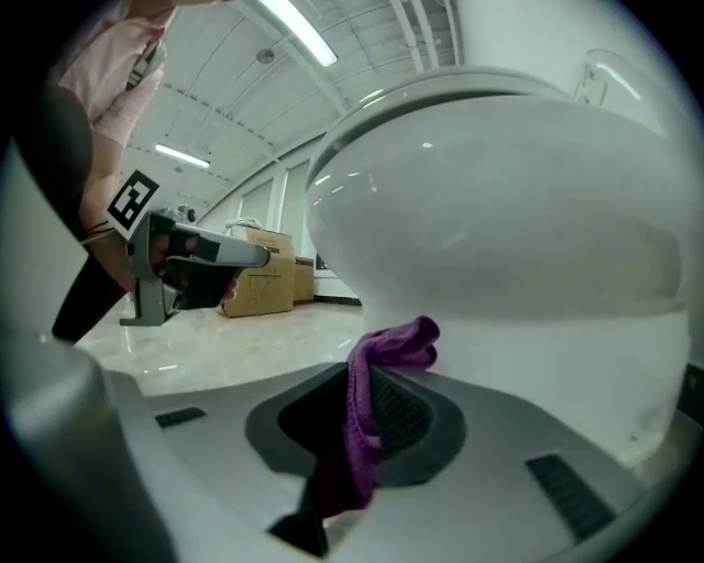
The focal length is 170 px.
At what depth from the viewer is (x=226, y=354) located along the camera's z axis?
45.2 cm

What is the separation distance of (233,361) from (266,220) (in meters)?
3.126

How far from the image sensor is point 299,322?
1014 mm

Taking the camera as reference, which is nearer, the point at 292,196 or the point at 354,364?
the point at 354,364

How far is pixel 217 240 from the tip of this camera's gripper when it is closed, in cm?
16.0

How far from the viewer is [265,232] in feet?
3.928

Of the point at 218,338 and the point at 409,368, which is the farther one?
the point at 218,338

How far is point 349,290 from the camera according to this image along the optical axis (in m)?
1.958

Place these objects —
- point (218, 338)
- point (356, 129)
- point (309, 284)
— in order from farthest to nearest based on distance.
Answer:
point (309, 284) > point (218, 338) > point (356, 129)

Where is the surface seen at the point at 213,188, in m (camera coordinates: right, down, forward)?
(-4.020, -2.554, 3.375)

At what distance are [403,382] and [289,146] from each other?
3669 millimetres

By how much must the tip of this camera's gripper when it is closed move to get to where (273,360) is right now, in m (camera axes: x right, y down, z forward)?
(-0.272, 0.209, 0.370)

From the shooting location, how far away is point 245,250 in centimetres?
15.3

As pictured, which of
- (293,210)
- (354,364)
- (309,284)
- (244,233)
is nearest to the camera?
(354,364)

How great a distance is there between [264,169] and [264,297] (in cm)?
346.3

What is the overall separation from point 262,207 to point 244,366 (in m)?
3.658

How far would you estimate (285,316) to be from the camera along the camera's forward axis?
46.65 inches

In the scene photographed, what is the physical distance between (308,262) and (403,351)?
6.313 ft

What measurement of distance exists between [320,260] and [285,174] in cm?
204.8

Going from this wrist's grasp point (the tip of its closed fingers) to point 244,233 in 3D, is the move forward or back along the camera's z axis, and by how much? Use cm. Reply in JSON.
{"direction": "forward", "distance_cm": 93.2}

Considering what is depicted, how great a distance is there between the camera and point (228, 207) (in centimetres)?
365.3

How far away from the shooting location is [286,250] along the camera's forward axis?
1.338 meters

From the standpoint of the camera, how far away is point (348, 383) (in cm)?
9.8

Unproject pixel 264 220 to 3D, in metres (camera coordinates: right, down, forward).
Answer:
(-1.899, -1.211, 2.977)

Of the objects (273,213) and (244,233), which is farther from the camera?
(273,213)

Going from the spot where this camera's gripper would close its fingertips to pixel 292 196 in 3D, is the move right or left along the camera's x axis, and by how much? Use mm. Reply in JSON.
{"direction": "left", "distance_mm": 1226}

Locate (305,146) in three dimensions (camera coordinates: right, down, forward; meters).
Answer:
(-0.999, -2.504, 2.527)
